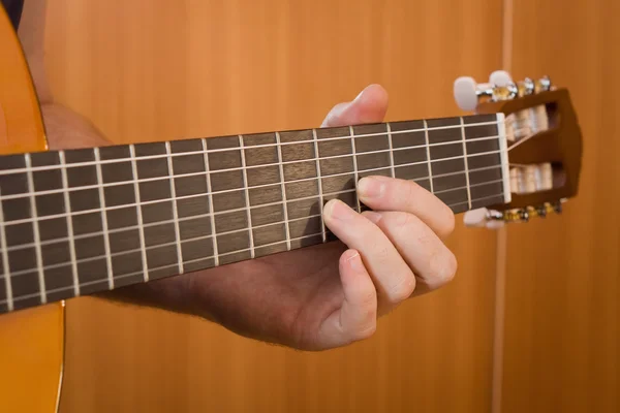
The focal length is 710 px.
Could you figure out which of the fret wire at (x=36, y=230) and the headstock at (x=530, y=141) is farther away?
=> The headstock.
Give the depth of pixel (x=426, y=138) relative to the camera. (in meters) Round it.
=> 0.37m.
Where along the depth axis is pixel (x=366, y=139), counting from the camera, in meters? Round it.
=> 0.35m.
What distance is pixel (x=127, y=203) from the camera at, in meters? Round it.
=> 0.29m.
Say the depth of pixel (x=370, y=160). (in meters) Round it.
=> 0.35m.
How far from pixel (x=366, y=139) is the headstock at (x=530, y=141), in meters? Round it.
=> 0.12m.
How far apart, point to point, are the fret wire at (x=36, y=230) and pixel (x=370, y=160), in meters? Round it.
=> 0.16m.
